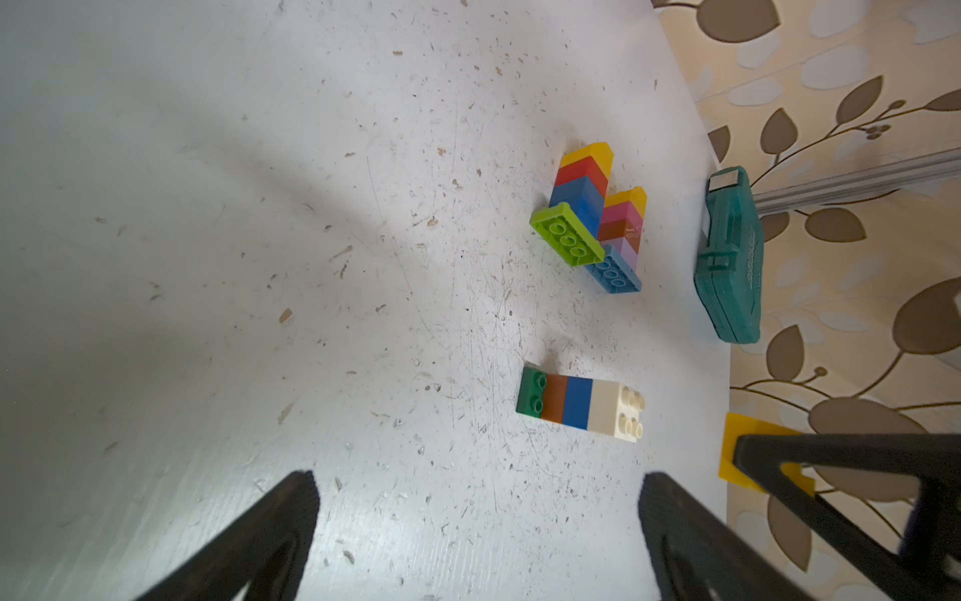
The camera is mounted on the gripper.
Estimate the true distance between the white lego brick at 615,401 and the yellow brick at 598,151. I need it in m.

0.192 m

Planning a pinch grasp: is the white lego brick at 615,401 narrower than the 0.02 m finger gap?

No

Which one is more in the foreground, the yellow brick at 598,151 or the white lego brick at 615,401?

The white lego brick

